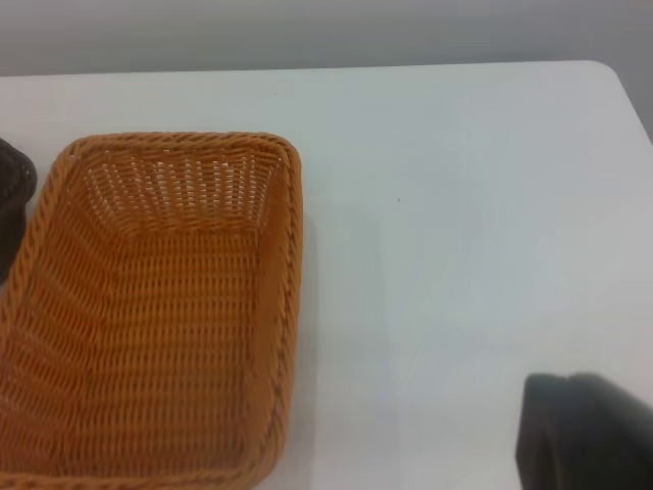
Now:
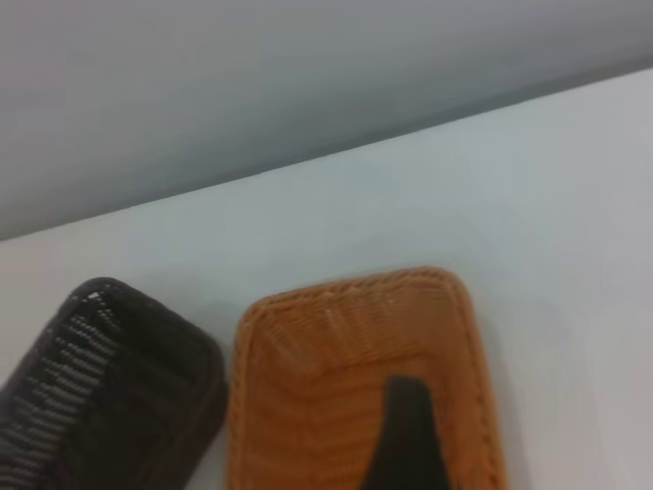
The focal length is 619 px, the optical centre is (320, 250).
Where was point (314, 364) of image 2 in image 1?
[132, 224]
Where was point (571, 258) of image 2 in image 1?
[391, 176]
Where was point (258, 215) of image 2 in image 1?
[101, 97]
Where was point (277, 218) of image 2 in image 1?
[120, 102]
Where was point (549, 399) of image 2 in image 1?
[351, 278]
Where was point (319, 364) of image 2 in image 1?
[137, 225]
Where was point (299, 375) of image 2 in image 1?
[113, 230]
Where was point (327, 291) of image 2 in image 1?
[163, 138]
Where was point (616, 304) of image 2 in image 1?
[421, 214]
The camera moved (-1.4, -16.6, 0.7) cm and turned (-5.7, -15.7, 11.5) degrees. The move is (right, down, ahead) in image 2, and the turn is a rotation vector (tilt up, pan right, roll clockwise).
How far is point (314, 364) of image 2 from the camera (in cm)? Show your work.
Same point in image 1: (132, 224)
Lens distortion: small
Without the rotation = (132, 224) rotated by (5.7, 15.7, -11.5) degrees = (298, 185)
Disparity in y = 185 - 364 = -179 px
Pixels from centre = 185 - 250 = -65 px
Depth = (focal length * move down - pixels from centre * move ahead) / disparity = (619 * (-16.6) - (-65) * 0.7) / (-179) = (-10275.4 - (-45.5)) / (-179) = -10229.9 / (-179) = 57.2 cm
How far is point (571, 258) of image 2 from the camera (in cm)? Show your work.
Same point in image 1: (391, 176)
Lens distortion: small
Without the rotation = (391, 176) rotated by (5.7, 15.7, -11.5) degrees = (550, 73)
Disparity in y = 73 - 258 = -185 px
Pixels from centre = 73 - 250 = -177 px
Depth = (focal length * move down - pixels from centre * move ahead) / disparity = (619 * (-16.6) - (-177) * 0.7) / (-185) = (-10275.4 - (-123.9)) / (-185) = -10151.5 / (-185) = 54.9 cm
